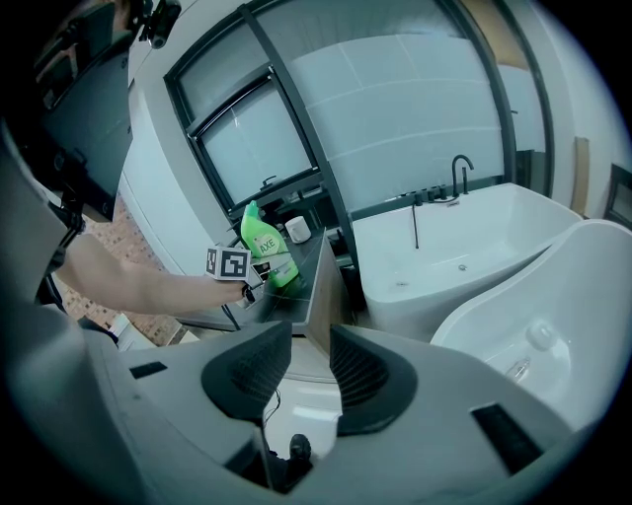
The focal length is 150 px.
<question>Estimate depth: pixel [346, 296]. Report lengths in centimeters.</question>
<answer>It's roughly 81 cm from the lens.</answer>
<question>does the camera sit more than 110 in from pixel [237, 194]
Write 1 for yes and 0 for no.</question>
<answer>0</answer>
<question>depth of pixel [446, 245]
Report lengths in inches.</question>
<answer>Estimated at 35 in.</answer>
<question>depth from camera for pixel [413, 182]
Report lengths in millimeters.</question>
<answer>Estimated at 921 mm.</answer>
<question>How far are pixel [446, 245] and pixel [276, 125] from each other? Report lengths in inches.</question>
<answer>Estimated: 59 in.</answer>
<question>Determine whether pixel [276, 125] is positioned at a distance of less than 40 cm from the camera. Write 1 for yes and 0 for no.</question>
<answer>0</answer>
